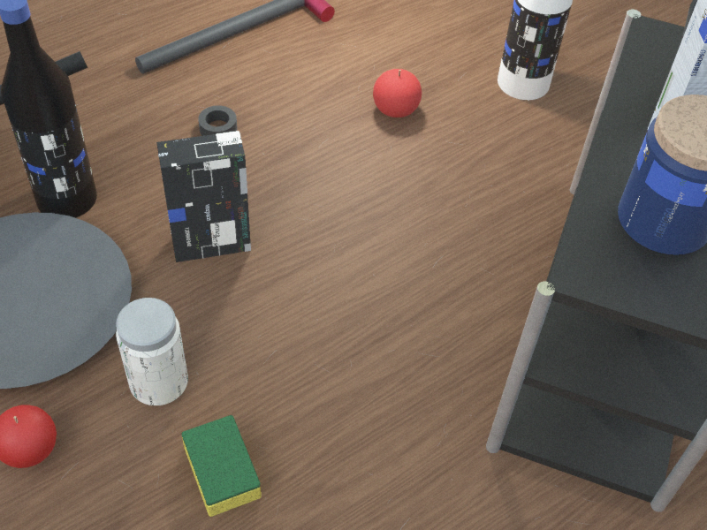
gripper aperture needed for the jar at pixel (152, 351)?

6.2 centimeters

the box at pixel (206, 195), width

It's about 9.2 centimeters across.

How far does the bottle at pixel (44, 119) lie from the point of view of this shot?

About 108.3 centimeters from the camera.

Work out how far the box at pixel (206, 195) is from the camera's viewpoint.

Close to 110.0 centimeters.

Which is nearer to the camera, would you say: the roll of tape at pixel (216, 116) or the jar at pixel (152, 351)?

I'd say the jar.

